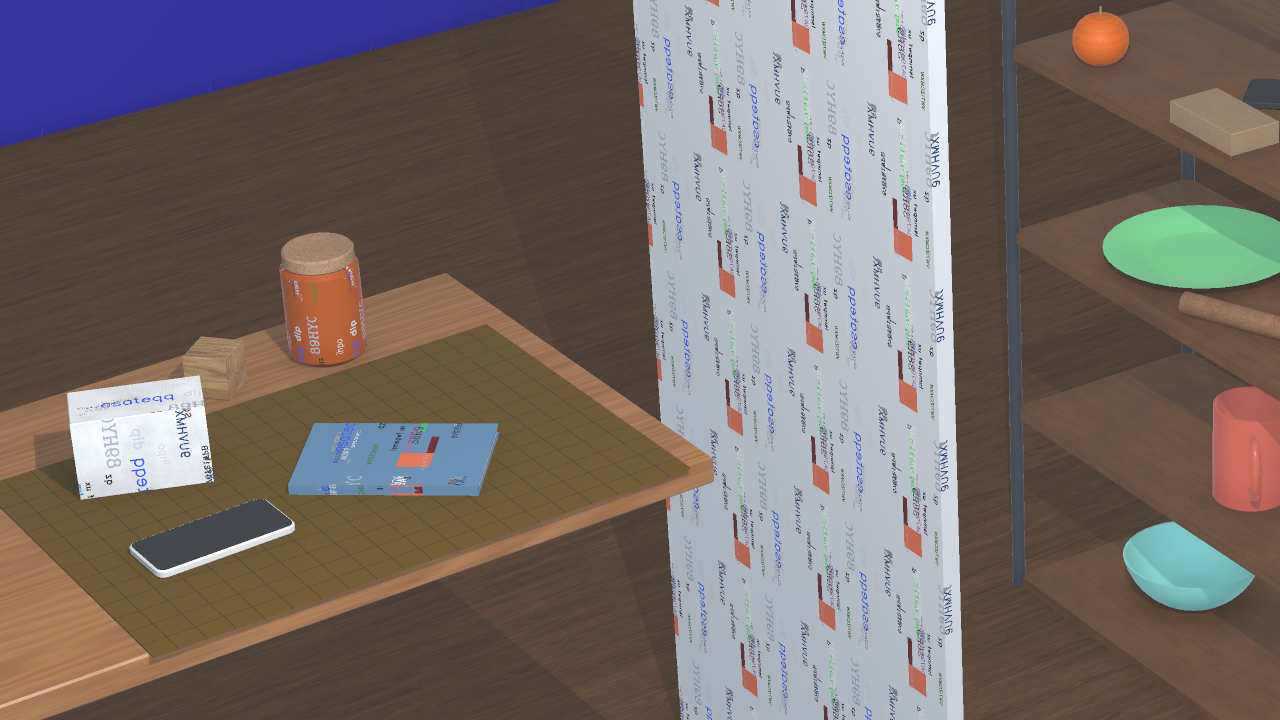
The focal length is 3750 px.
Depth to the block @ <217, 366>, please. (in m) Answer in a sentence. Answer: Along the camera's viewing axis, the block @ <217, 366> is 3.66 m out.
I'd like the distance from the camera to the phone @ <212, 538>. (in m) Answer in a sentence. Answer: The phone @ <212, 538> has a depth from the camera of 3.41 m.
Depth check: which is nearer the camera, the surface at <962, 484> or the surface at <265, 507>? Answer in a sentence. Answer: When the surface at <962, 484> and the surface at <265, 507> are compared by distance to the camera, the closer is the surface at <265, 507>.
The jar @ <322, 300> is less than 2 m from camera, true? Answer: No
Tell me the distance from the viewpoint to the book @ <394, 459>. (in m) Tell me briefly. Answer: Measured from the camera, the book @ <394, 459> is 3.52 m away.
